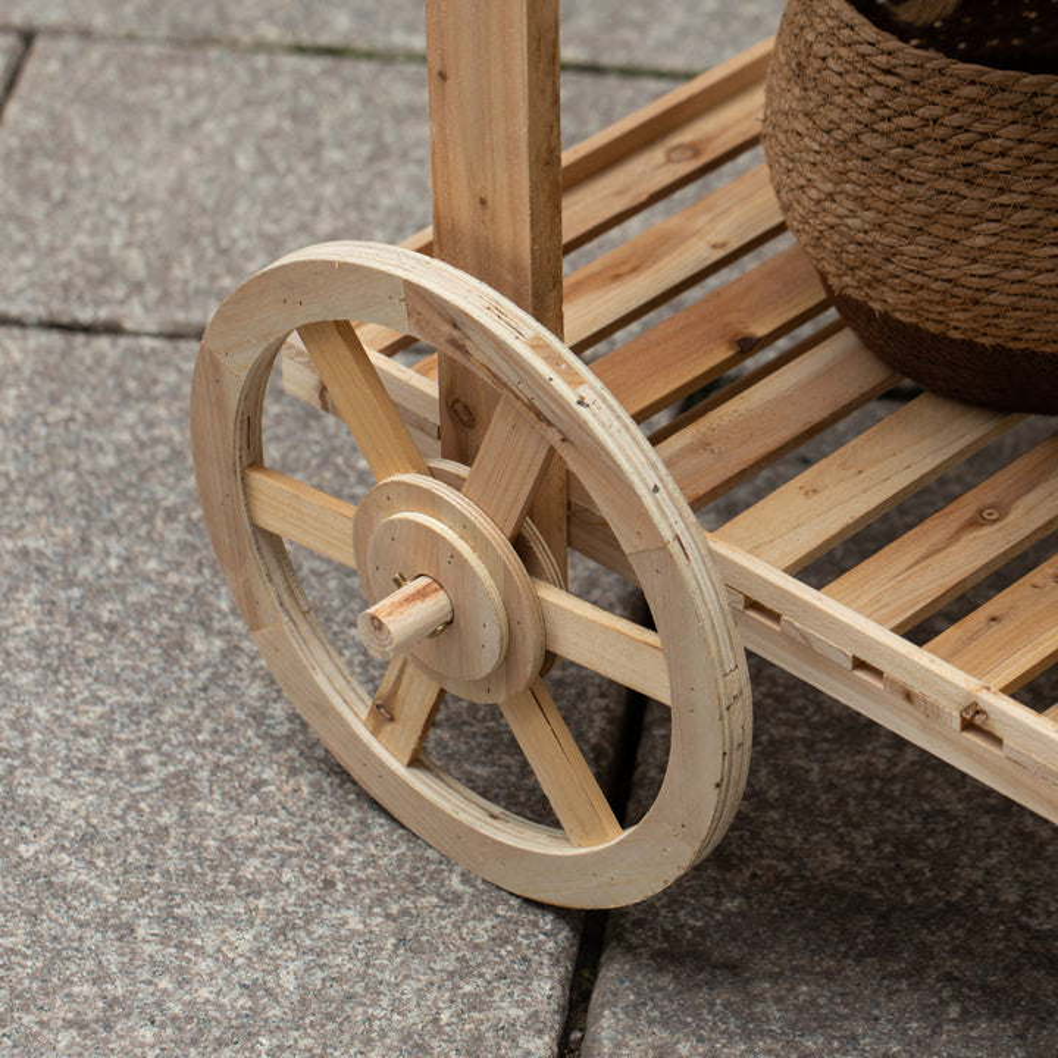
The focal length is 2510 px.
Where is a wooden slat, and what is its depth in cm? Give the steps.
Position in the image: (863, 479)
Edges: (742, 547), (1019, 418)
Apparent size = sqrt((1019 - 742)^2 + (547 - 418)^2) = 306 px
Actual size ≈ 12.0 cm
Distance = focal length * actual size / apparent size = 2510 * 12.0 / 306 = 98.4 cm
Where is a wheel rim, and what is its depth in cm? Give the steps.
Position in the image: (391, 454)
Edges: (274, 266), (673, 877)
Apparent size = sqrt((673 - 274)^2 + (877 - 266)^2) = 730 px
Actual size ≈ 27.4 cm
Distance = focal length * actual size / apparent size = 2510 * 27.4 / 730 = 94.2 cm
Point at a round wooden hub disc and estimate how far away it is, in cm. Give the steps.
Position in the image: (468, 581)
Edges: (385, 481), (523, 686)
Apparent size = sqrt((523 - 385)^2 + (686 - 481)^2) = 247 px
Actual size ≈ 9.4 cm
Distance = focal length * actual size / apparent size = 2510 * 9.4 / 247 = 95.5 cm
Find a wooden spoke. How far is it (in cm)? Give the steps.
Position in the image: (560, 767)
Edges: (520, 694), (601, 842)
Apparent size = sqrt((601 - 520)^2 + (842 - 694)^2) = 169 px
Actual size ≈ 6.6 cm
Distance = focal length * actual size / apparent size = 2510 * 6.6 / 169 = 98.0 cm
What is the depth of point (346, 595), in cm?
120.8
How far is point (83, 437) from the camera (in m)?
1.298
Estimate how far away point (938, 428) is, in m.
1.012
